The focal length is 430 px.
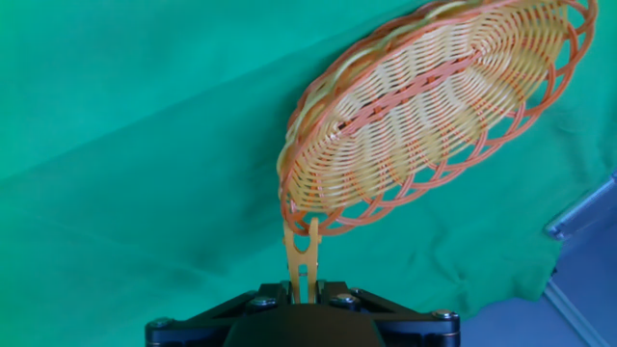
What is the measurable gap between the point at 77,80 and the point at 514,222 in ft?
1.874

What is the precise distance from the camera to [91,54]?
0.579ft

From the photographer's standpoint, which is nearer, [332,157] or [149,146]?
[149,146]

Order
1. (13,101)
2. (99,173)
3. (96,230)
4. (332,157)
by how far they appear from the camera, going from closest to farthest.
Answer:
1. (13,101)
2. (99,173)
3. (96,230)
4. (332,157)

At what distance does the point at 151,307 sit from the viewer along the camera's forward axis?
0.331 m

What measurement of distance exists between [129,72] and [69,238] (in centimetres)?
11.1

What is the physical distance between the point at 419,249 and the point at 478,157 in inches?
8.44

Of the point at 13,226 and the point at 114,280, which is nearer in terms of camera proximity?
the point at 13,226

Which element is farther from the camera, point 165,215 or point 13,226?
point 165,215

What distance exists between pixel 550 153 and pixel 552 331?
624 mm

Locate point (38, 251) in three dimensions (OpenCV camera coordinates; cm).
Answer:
(-14.9, 4.4, 23.9)

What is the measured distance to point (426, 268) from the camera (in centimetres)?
56.4

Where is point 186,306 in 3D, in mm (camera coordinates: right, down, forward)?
(-101, 110, 352)

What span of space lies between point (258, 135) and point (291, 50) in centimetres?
5.6

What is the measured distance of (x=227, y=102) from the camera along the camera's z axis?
22.5cm

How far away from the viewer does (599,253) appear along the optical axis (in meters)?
0.962

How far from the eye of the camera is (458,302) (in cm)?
78.1

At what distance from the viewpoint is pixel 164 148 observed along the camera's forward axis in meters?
0.228

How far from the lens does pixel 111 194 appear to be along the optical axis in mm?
233

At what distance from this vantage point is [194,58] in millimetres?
198

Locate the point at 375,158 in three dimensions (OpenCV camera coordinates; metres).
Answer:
(0.045, -0.008, 0.305)

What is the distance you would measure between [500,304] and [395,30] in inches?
36.10

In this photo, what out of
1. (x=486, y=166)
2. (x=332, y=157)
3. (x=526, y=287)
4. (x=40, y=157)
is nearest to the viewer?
(x=40, y=157)
